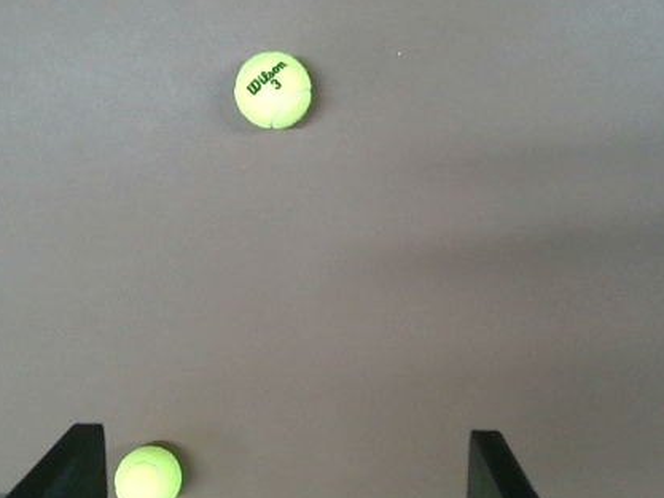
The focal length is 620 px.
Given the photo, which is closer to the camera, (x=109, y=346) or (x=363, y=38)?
(x=363, y=38)

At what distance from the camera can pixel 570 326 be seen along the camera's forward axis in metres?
0.642

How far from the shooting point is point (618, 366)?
651 mm

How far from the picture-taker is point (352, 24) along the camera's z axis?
0.576m

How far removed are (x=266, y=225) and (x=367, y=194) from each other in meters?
0.105

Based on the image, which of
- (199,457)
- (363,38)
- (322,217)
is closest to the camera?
(363,38)

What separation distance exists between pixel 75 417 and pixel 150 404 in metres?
0.085

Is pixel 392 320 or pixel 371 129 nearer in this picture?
pixel 371 129

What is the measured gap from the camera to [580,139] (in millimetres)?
598

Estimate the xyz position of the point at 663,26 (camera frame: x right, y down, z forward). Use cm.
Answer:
(31.2, -21.0, 57.4)

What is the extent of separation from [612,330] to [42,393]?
60.9 centimetres

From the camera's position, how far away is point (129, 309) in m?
0.643

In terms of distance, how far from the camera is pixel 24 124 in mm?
601

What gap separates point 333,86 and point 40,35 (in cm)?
28.6

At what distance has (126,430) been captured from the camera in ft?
2.213

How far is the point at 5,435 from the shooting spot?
0.678 metres

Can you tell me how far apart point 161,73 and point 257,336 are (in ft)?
0.921

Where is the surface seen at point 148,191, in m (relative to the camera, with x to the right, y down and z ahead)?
(-0.183, -0.058, 0.615)

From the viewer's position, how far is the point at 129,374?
0.659 metres

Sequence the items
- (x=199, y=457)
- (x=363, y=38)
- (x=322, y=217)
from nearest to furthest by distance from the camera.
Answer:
(x=363, y=38) < (x=322, y=217) < (x=199, y=457)

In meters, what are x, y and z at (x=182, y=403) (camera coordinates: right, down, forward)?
(-0.161, 0.166, 0.666)

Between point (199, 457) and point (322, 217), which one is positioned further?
point (199, 457)

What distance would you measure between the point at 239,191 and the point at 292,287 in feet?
0.364
